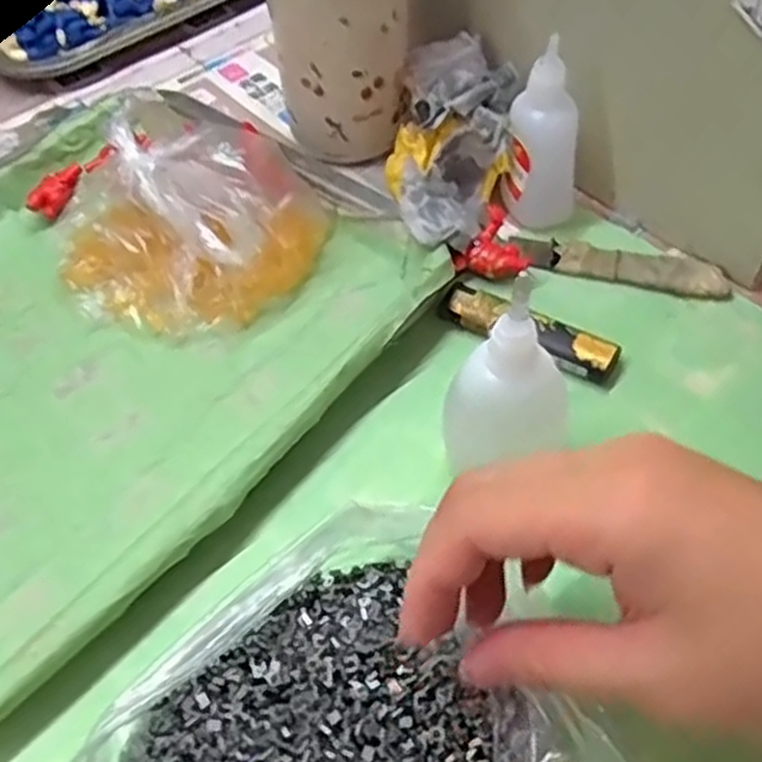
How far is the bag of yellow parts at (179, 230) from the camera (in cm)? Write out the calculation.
Opposite edges: (85, 177), (301, 284)
Actual span: about 11.3 cm
Apparent span = sqrt((301 - 85)^2 + (284 - 177)^2) = 241 px
Focal length: about 820 px
Depth = focal length * actual span / apparent span = 820 * 11.3 / 241 = 38.4 cm
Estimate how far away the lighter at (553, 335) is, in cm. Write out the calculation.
Opposite edges: (444, 296), (616, 368)
Actual span: about 8.1 cm
Apparent span = sqrt((616 - 444)^2 + (368 - 296)^2) = 186 px
Depth = focal length * actual span / apparent span = 820 * 8.1 / 186 = 35.7 cm
